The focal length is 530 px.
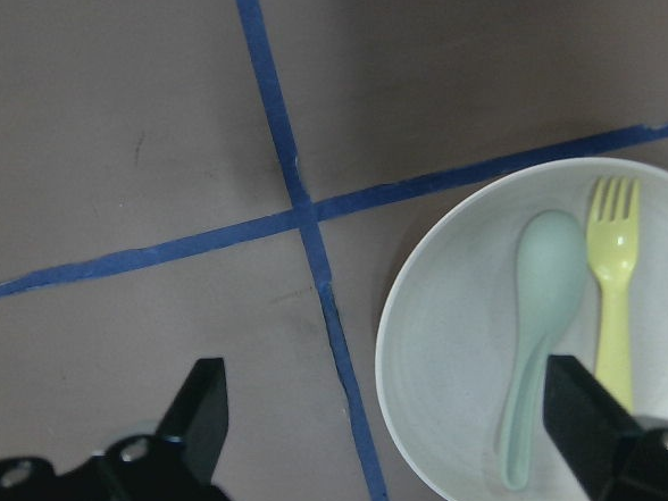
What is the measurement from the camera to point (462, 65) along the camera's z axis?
0.250 metres

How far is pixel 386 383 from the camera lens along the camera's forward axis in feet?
0.864

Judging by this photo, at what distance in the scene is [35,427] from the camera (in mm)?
289

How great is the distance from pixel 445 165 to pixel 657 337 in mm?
153

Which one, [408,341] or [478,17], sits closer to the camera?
[478,17]

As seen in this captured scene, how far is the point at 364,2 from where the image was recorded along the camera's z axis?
243mm

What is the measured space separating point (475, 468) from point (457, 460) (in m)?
0.013

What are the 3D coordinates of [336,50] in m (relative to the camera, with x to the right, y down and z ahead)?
(0.001, -0.094, 0.248)

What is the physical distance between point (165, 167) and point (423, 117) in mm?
127

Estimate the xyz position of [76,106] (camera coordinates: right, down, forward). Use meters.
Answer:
(-0.121, -0.068, 0.251)

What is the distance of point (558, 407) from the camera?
13.5cm

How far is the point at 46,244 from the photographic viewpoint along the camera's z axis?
266 mm

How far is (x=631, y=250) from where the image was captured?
0.260 meters

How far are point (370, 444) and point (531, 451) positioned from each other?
91 mm

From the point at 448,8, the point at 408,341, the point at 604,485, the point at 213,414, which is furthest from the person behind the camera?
the point at 408,341

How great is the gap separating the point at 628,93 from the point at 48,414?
340 mm

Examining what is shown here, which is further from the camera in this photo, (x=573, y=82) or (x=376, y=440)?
(x=376, y=440)

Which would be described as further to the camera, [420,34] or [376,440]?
[376,440]

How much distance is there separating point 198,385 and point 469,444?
206 millimetres

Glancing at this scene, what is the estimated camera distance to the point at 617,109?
25.7 cm

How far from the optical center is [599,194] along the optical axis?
0.836 ft

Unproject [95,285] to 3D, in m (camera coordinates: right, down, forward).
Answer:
(-0.120, 0.018, 0.271)

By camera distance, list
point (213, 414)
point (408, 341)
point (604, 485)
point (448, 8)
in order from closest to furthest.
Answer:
point (604, 485) < point (213, 414) < point (448, 8) < point (408, 341)
